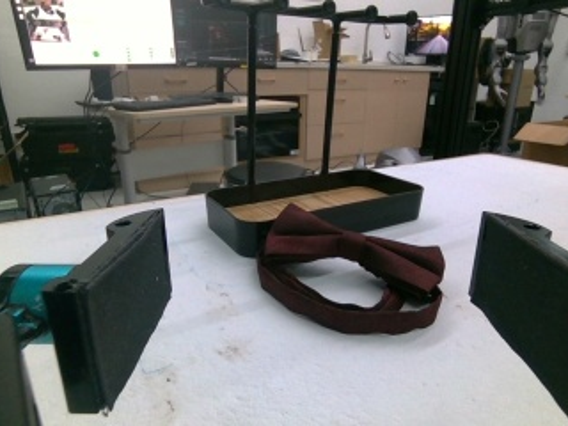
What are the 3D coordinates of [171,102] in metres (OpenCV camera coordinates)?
(-0.463, -0.456, 1.581)

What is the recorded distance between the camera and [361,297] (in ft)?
0.813

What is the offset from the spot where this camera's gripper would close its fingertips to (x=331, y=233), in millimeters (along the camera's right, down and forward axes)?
(24, 7, 157)

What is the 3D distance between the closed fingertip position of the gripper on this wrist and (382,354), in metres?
0.114

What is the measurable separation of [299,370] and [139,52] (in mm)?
1711

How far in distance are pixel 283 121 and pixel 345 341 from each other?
2.618m

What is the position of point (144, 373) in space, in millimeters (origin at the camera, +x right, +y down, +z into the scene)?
(-67, 77, 183)

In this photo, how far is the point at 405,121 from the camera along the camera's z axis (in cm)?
318.8

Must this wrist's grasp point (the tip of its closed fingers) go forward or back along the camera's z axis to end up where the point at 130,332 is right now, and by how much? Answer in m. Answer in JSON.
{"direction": "back", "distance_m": 0.039}

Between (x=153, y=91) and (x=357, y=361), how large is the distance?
2472mm

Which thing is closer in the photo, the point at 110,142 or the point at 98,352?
the point at 98,352

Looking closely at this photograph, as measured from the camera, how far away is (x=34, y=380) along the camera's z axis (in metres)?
0.178

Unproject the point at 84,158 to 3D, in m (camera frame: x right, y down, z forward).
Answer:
(-1.307, -0.355, 2.508)

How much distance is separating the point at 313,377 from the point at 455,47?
1367 mm

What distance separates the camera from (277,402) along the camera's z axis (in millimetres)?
168

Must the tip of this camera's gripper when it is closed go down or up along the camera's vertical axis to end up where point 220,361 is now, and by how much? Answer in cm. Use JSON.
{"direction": "down", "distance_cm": 6.7}

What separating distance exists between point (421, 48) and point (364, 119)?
828 mm

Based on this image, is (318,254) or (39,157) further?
(39,157)

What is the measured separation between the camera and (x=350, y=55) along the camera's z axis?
297.5 centimetres

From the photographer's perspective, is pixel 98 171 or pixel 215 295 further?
pixel 98 171

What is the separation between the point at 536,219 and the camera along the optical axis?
38.5cm

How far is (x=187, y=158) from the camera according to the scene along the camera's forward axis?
1.922 metres

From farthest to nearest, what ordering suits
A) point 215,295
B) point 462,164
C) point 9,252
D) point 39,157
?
1. point 39,157
2. point 462,164
3. point 9,252
4. point 215,295

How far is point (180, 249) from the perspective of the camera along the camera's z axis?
0.313 meters

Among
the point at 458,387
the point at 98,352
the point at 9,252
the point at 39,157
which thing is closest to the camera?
the point at 98,352

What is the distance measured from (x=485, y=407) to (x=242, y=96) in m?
1.883

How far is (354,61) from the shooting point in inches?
118.47
